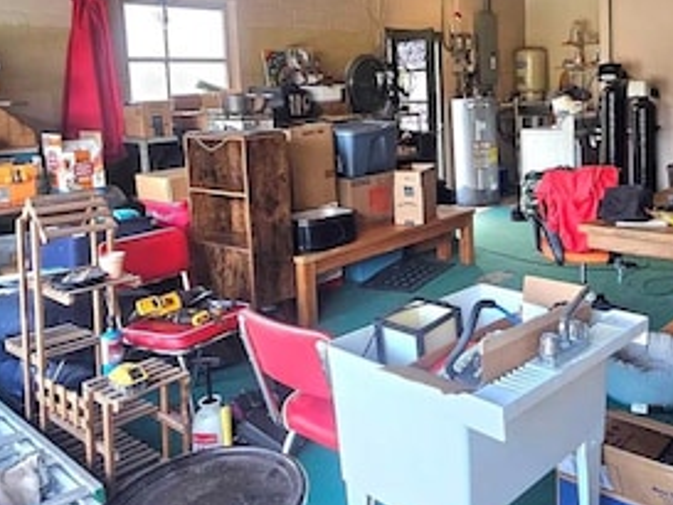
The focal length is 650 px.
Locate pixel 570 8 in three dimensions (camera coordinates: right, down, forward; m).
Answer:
(3.35, -3.49, 8.45)

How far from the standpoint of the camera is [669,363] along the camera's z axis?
2.74 meters

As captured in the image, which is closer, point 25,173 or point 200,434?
point 200,434

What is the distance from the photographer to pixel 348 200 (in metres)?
4.48

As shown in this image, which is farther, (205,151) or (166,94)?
(166,94)

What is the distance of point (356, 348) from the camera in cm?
185

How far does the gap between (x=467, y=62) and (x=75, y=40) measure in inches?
182

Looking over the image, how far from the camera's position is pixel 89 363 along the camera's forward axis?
3.44 metres

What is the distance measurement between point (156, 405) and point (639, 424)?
2.03 meters

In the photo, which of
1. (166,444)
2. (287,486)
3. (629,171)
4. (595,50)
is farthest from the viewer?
(595,50)

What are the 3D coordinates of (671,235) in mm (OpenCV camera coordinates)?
(1557, -72, 2801)

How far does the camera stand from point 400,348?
1800mm

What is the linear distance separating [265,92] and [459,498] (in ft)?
15.8

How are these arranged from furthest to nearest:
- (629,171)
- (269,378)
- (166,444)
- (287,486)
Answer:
(629,171) → (166,444) → (269,378) → (287,486)

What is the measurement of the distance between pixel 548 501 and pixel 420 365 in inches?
45.3

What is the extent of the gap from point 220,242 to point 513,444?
274cm

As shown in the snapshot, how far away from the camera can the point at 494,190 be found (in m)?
7.54

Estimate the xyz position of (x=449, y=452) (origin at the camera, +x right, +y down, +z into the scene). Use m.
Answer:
(0.26, 0.42, 1.45)

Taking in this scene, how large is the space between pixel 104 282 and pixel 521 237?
3.93 meters

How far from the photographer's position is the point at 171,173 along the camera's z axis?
14.1ft

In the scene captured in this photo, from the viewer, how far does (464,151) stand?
7319 millimetres

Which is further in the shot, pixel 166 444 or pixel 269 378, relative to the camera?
pixel 166 444

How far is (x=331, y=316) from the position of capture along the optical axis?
433cm
